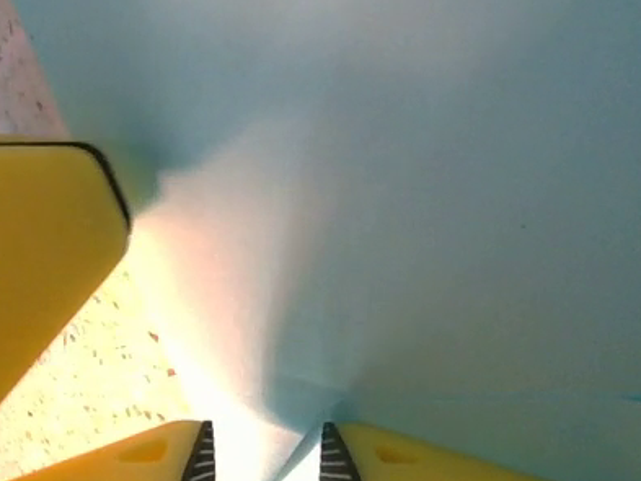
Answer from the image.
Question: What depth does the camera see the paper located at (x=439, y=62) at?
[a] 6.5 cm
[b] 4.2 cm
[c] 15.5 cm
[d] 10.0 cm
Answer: a

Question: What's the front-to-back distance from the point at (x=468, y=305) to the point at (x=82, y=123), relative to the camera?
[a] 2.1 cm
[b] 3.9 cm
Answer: b

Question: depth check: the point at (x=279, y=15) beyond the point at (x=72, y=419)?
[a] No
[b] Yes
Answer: a

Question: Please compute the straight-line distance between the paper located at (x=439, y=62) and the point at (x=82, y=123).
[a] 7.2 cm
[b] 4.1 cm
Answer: a

